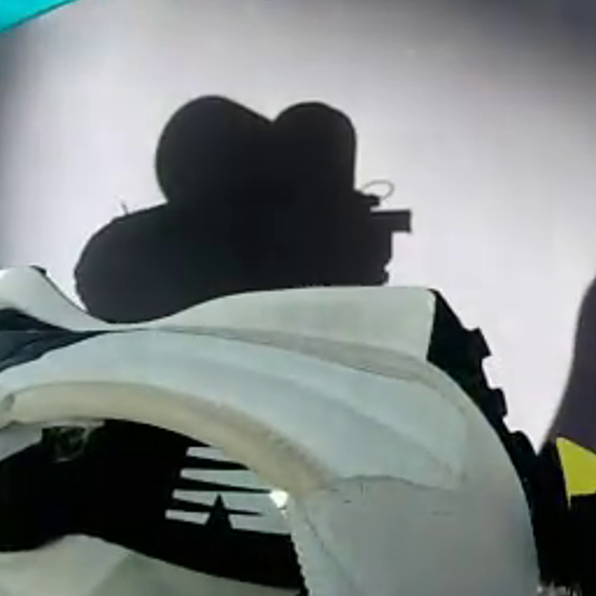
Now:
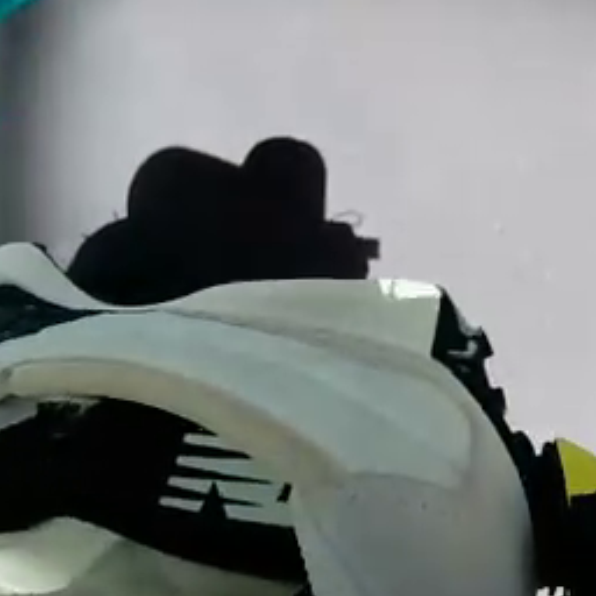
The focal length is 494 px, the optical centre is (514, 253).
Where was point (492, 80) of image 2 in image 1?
[408, 256]
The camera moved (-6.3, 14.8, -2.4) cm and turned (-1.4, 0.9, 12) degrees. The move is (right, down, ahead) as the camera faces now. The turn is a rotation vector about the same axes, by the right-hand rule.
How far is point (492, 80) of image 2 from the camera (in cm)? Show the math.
Match in image 1: (408, 256)
Lens distortion: too large to triangulate
Estimated depth ≈ 37.6 cm
